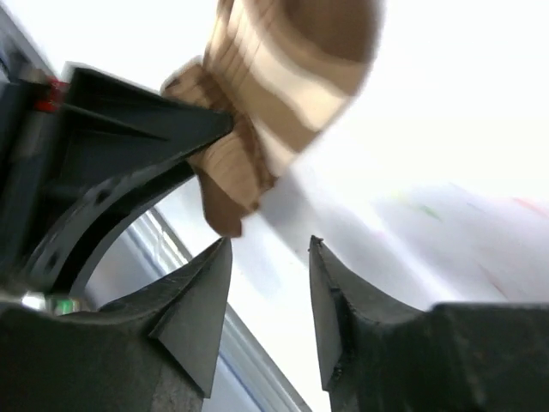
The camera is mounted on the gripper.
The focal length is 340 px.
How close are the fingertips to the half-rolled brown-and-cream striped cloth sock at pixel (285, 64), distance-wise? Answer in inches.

approximately 3.4 inches

